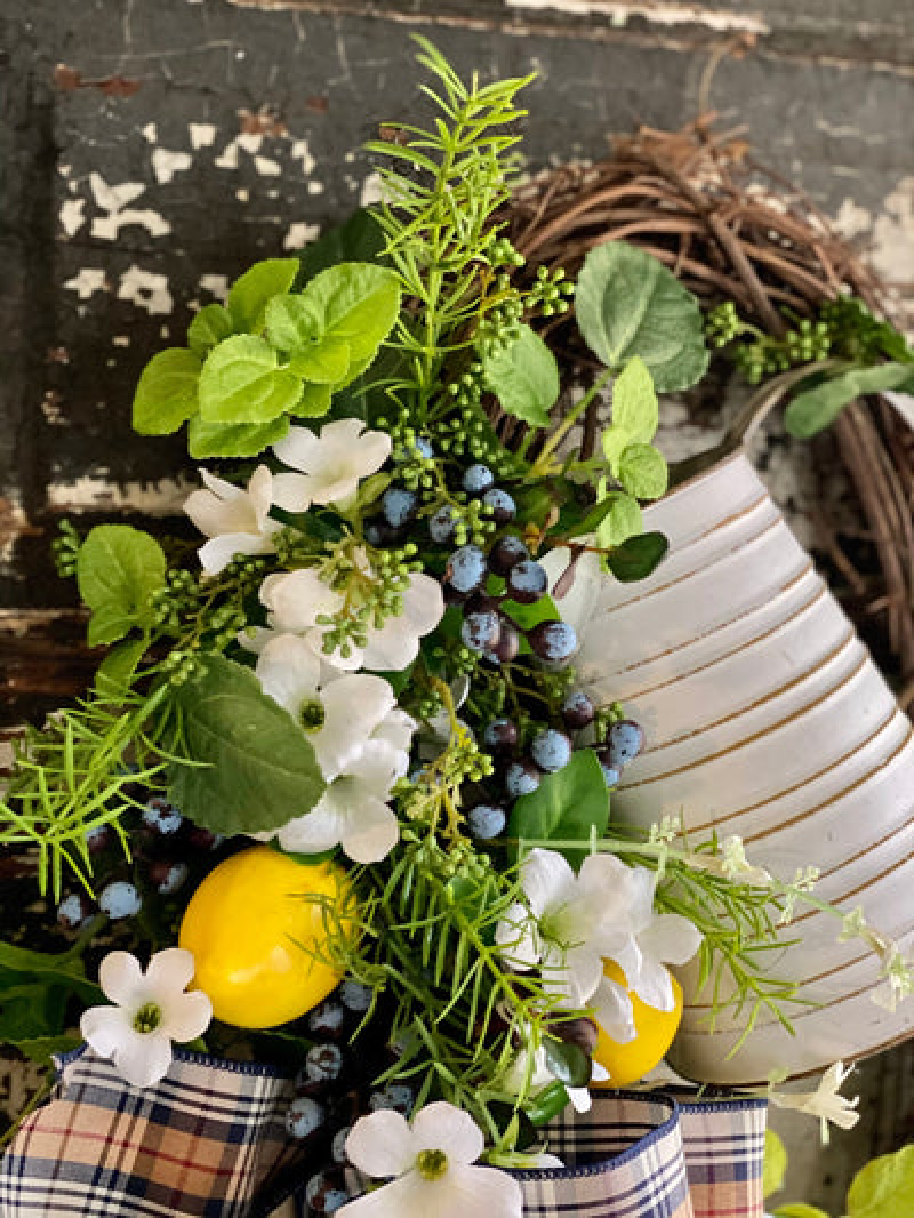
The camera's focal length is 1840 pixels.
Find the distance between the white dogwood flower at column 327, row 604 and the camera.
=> 22.9 in
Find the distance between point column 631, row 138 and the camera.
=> 30.9 in
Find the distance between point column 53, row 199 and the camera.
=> 27.7 in
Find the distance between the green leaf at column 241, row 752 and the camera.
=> 23.1 in
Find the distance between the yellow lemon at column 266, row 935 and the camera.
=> 23.3 in
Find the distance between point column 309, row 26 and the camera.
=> 28.8 in
